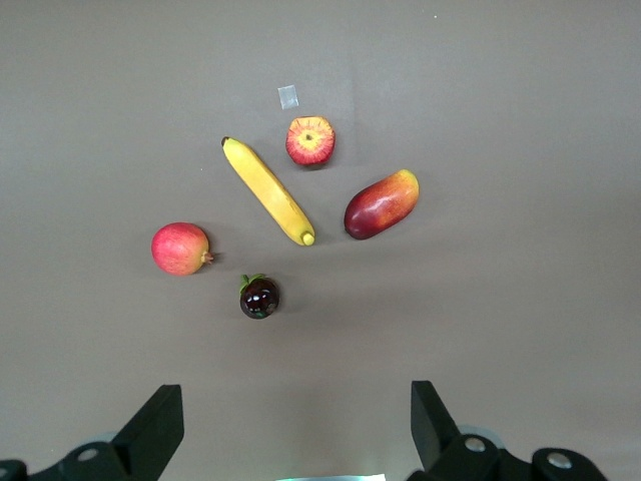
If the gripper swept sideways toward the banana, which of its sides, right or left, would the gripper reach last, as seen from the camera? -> Left.
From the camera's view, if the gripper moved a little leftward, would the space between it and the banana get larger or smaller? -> Smaller.
